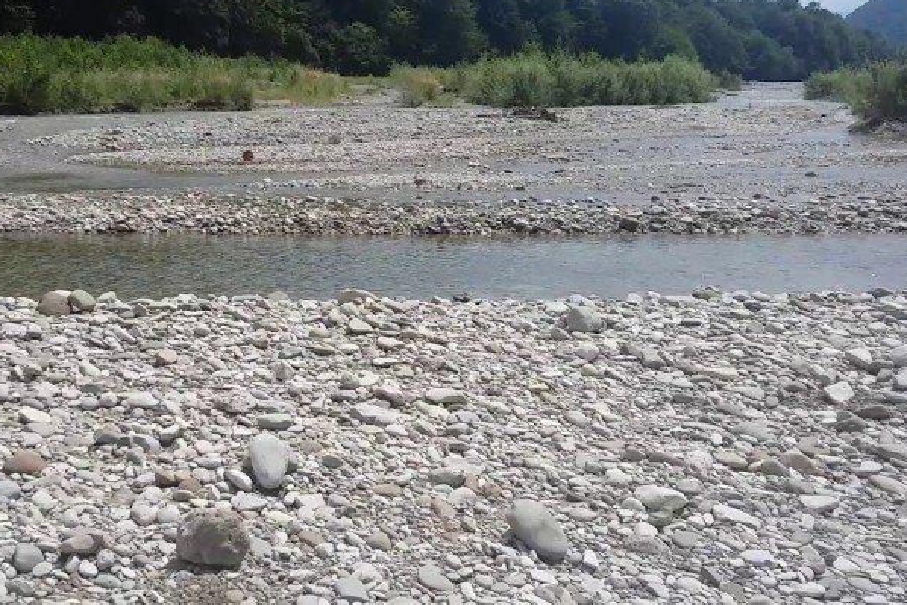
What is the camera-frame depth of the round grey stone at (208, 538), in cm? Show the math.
Edges: (176, 540), (250, 540)
Real size across the view ≈ 33.6 cm
Size in pixels = 250 − 176 = 74 px
Focal length ≈ 1020 px
Distance from the camera = focal length × real size / size in pixels = 1020 × 33.6 / 74 = 463.1 cm
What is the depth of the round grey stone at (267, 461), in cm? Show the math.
Edges: (268, 432), (268, 491)
Real size across the view ≈ 30.7 cm
Size in pixels = 491 − 432 = 59 px
Distance from the camera = focal length × real size / size in pixels = 1020 × 30.7 / 59 = 530.7 cm
